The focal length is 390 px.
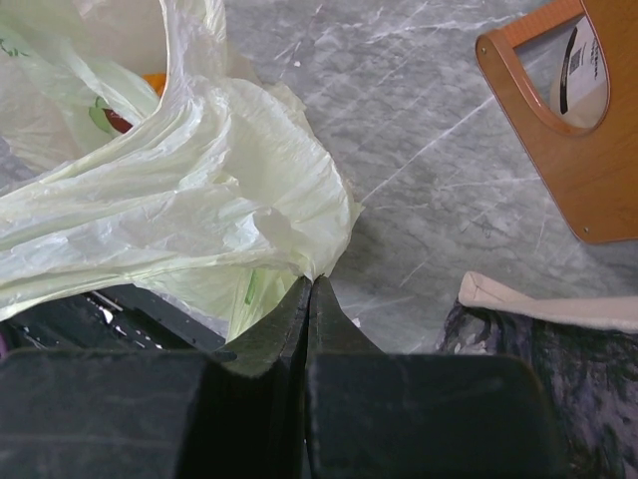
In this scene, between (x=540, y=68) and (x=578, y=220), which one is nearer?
(x=578, y=220)

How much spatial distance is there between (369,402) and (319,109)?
1.160ft

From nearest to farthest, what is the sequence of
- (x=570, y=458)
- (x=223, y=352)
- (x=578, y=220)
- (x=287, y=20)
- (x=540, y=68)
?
(x=223, y=352)
(x=570, y=458)
(x=578, y=220)
(x=540, y=68)
(x=287, y=20)

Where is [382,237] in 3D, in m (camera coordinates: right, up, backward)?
(0.049, 0.000, -0.344)

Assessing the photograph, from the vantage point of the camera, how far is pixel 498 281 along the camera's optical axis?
1.078 ft

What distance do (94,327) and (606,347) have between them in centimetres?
40.4

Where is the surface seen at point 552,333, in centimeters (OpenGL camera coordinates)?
(12.4, -5.3, -21.3)

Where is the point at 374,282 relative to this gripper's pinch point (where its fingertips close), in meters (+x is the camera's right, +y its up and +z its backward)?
(0.047, -0.021, -0.193)

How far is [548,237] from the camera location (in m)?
0.326

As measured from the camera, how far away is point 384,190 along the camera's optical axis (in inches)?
13.65

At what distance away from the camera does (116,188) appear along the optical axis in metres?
0.178

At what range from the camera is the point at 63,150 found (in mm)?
282

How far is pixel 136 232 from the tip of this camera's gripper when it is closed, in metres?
0.080

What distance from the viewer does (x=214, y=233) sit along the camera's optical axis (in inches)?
6.44

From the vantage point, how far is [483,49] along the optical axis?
323mm

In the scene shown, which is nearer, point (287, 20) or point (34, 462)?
point (34, 462)

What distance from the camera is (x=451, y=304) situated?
1.090ft

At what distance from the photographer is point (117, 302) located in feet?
1.231

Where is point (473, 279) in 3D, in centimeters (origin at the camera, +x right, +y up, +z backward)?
(12.2, -3.5, -32.7)

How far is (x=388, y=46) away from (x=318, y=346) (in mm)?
343

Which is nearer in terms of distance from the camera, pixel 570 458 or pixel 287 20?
pixel 570 458

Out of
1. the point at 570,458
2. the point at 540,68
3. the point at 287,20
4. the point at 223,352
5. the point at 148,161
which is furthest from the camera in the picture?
the point at 287,20

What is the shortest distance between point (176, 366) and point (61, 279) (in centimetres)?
16.6

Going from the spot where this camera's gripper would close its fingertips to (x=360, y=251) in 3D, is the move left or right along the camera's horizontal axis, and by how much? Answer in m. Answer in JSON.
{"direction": "right", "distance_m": 0.035}

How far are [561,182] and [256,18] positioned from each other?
0.310 metres

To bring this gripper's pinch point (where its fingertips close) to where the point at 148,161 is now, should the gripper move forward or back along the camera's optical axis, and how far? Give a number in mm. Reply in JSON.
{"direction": "forward", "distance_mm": 33}

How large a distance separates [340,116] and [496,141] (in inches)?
5.46
